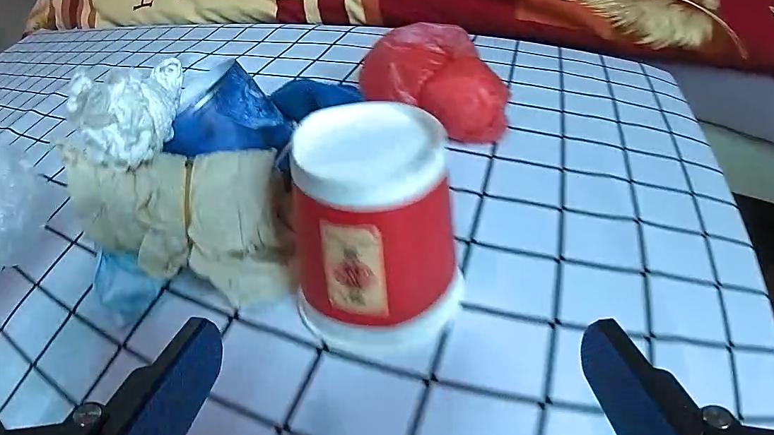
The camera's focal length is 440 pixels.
how long is the red paper cup at [374, 219] actually, not in the image
I'd guess 9.7 cm.
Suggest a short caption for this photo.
Upturned cup among crumpled odds and ends
How much jaw opening does the red paper cup at [374, 219] require?
The red paper cup at [374, 219]: about 5.6 cm.
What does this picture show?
A gripper faces an upside-down red and white cup on a white cloth with a dark grid pattern, beside a bundle of tan material and several crumpled items in blue, white and red.
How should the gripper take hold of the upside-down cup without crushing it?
Gently, by its sides
What's the distance to the white tissue ball at [126, 114] from the camera position?
Roughly 14.9 cm from the viewpoint.
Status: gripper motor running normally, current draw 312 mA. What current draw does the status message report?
312 mA
